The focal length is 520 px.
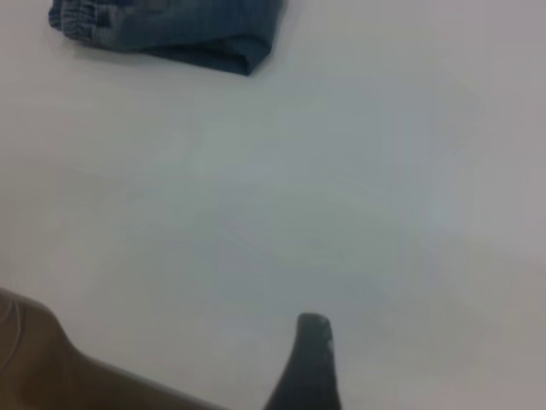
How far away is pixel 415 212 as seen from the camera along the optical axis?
0.464 m

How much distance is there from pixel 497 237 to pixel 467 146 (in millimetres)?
100

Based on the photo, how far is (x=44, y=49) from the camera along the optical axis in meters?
0.596

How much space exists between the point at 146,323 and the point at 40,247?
0.407 ft

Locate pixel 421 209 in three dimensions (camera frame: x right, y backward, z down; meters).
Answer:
(0.136, -0.465, 0.000)

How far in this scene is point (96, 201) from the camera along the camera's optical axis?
19.00 inches

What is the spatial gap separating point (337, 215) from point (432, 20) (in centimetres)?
29.1

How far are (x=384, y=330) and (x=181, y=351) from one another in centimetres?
15.9

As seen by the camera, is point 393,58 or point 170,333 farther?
point 393,58

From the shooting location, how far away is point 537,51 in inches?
22.36

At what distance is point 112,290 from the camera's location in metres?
0.434

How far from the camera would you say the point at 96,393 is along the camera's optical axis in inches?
15.33

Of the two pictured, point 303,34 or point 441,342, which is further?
point 303,34

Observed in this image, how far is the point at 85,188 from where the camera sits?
1.610ft

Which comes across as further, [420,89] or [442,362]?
[420,89]

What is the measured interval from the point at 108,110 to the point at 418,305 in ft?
1.182

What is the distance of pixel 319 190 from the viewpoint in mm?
481

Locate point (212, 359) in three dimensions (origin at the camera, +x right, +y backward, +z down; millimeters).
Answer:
(-43, -400, 115)

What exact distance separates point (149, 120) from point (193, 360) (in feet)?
0.840

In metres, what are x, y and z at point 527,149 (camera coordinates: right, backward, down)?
(0.246, -0.497, -0.057)

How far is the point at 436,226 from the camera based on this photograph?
0.456 m
